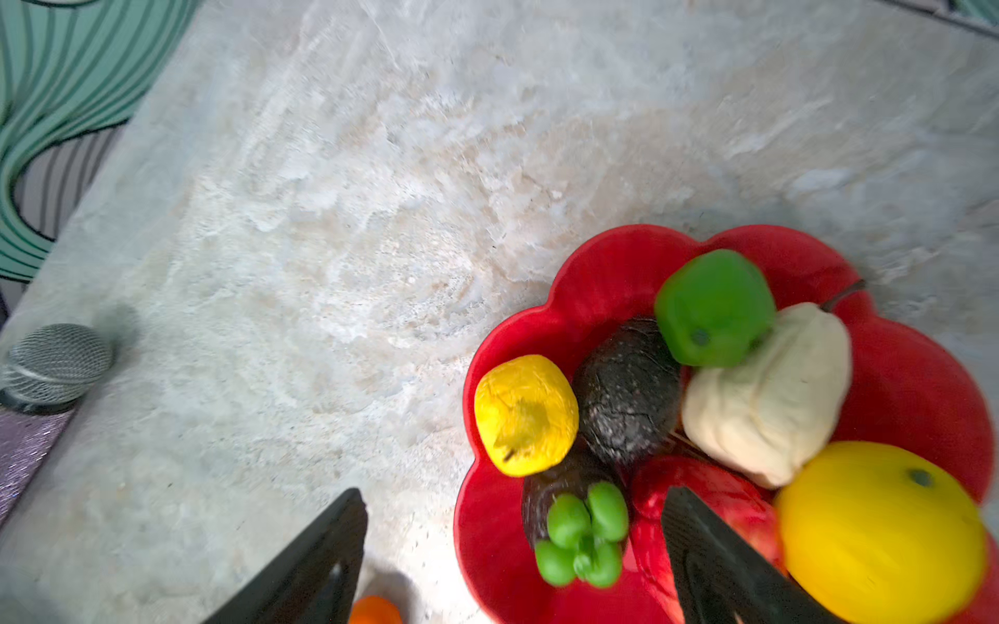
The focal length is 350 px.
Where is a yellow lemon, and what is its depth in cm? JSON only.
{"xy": [525, 399], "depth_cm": 16.4}
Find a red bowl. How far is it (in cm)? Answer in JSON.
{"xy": [913, 406], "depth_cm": 17.2}
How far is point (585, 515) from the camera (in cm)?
16.4
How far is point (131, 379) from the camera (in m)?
0.288
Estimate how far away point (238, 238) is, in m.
0.291
